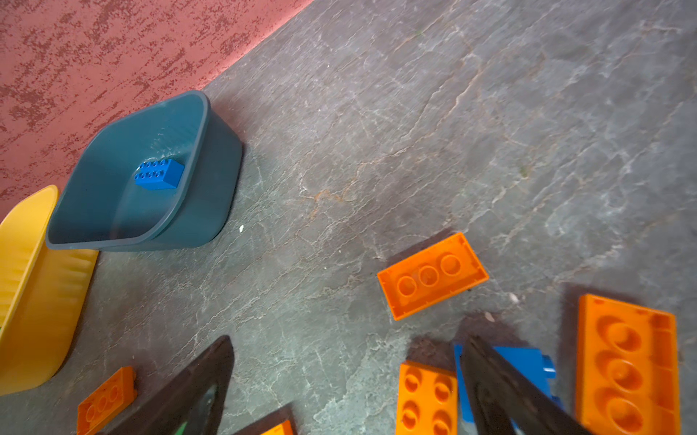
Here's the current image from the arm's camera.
more remote of the orange lego located at [444, 270] and the blue brick located at [158, 175]:
blue brick
real distance the orange plate located at [427, 401] to the blue brick located at [158, 175] (cm):
36.5
the orange plate located at [427, 401] compared to the yellow tub located at [59, 281], nearer:
orange plate
the orange lego located at [444, 270] tip-to-tip length (cm):
6.4
Euclidean distance the orange lego located at [444, 270] to the yellow tub located at [59, 281] (cm):
44.2
